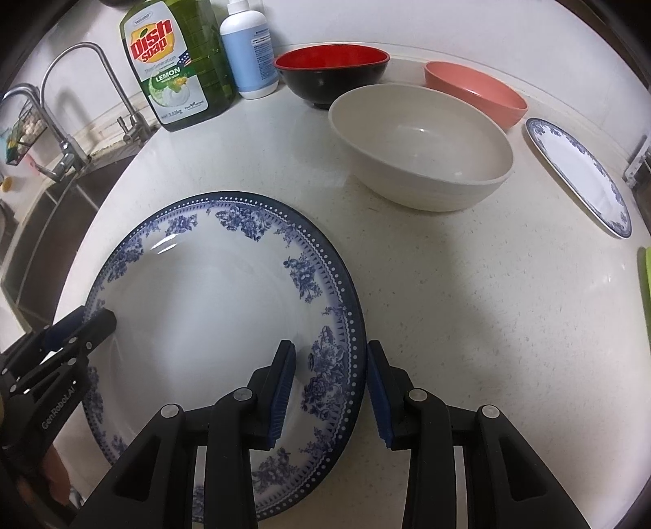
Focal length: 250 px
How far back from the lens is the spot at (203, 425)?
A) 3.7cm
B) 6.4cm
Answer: B
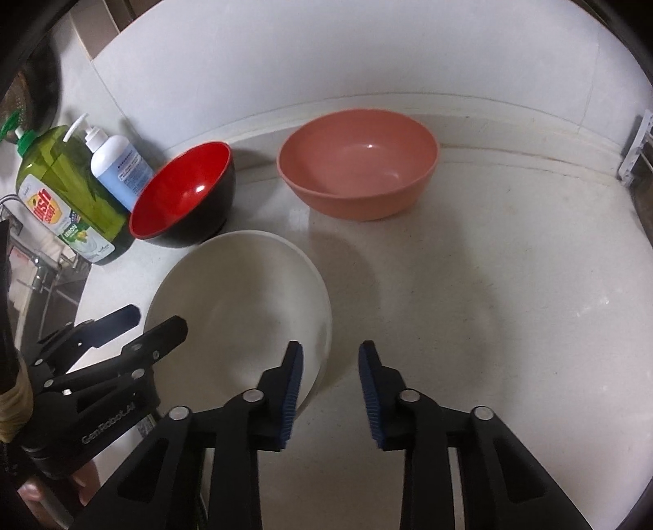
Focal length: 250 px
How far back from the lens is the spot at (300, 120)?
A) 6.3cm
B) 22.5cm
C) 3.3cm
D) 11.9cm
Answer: B
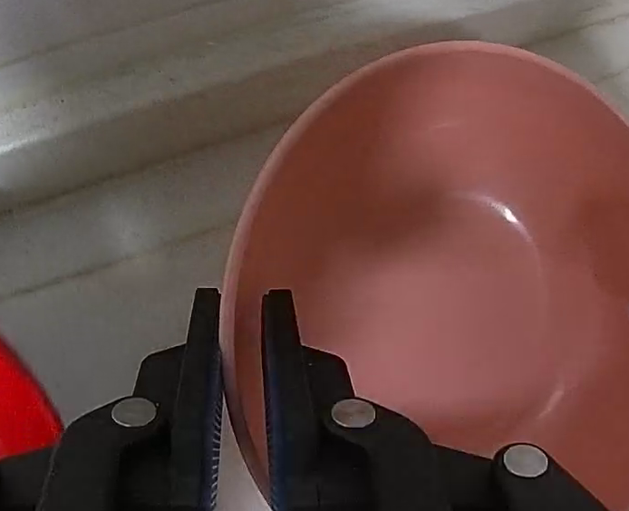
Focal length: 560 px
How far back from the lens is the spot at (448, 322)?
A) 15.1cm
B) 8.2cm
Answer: A
